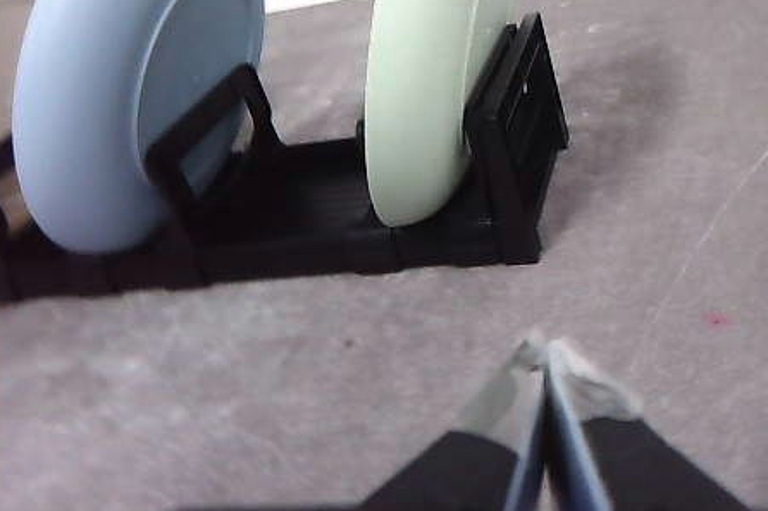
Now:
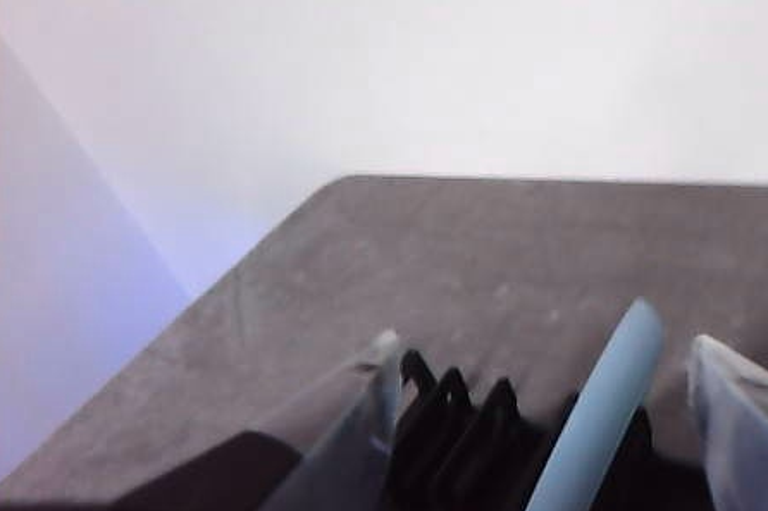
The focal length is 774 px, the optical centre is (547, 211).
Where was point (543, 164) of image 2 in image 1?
hidden
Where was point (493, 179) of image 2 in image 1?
hidden
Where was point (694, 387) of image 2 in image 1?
on the gripper
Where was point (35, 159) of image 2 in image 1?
out of view
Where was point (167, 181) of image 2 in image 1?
out of view
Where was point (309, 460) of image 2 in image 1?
on the gripper
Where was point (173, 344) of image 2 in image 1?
out of view
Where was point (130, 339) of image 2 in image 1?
out of view
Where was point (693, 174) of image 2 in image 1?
out of view
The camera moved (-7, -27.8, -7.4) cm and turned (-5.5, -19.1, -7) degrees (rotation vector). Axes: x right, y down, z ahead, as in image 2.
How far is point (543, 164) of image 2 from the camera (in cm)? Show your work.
Match in image 1: hidden, so can't triangulate
Depth by eye: about 97.2 cm
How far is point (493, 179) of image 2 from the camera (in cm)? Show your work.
Match in image 1: hidden, so can't triangulate
Depth by eye: about 102.0 cm
